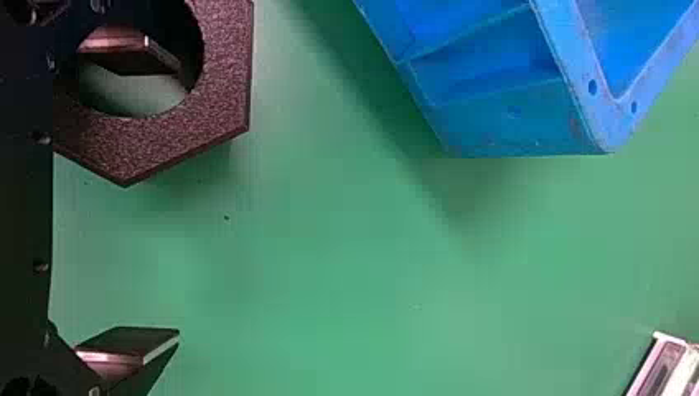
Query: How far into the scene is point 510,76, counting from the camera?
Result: about 17 centimeters
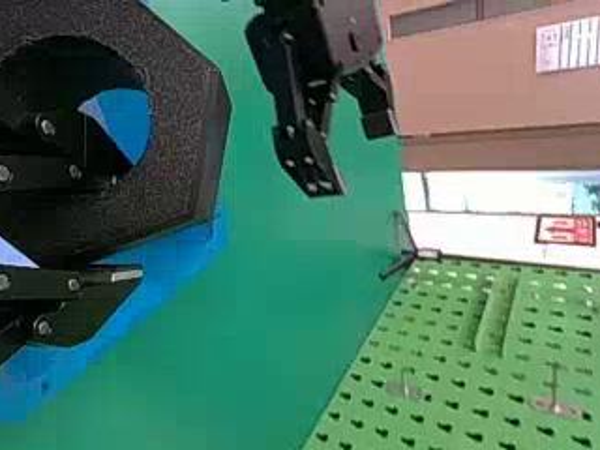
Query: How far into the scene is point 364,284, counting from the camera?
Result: about 92 centimeters
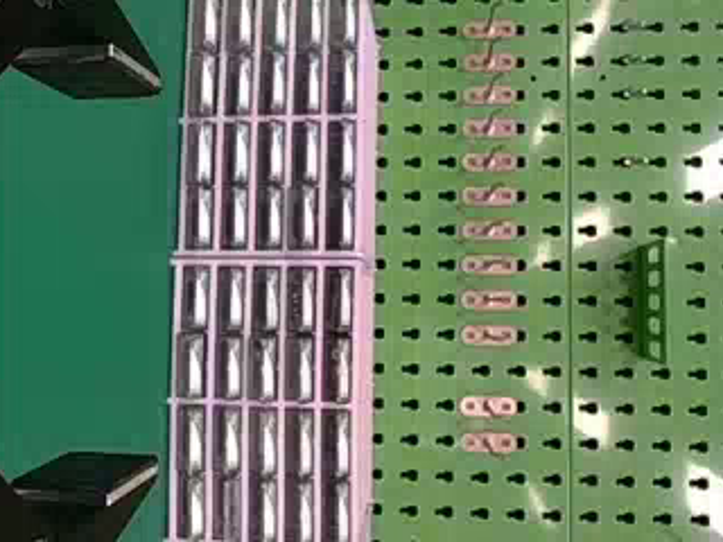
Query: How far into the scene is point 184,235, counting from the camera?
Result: about 59 centimeters
